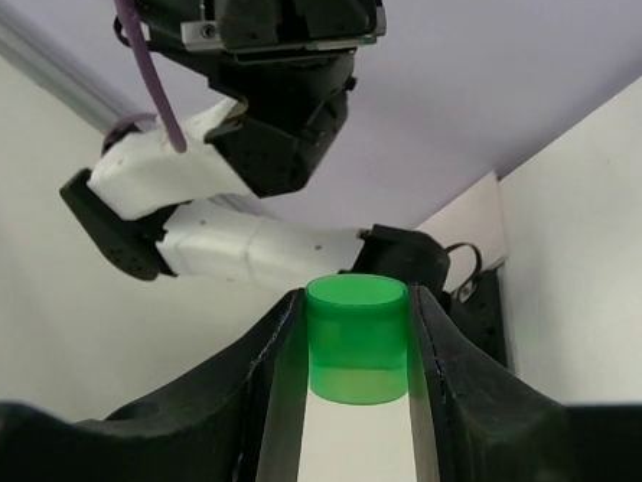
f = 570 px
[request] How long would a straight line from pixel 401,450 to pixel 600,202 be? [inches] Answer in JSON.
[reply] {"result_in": 11.5}
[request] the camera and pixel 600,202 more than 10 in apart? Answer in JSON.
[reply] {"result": true}
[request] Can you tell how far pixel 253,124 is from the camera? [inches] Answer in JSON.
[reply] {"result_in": 13.2}
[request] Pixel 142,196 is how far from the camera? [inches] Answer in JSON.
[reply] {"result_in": 18.6}
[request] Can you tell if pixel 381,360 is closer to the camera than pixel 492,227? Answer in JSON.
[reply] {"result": true}
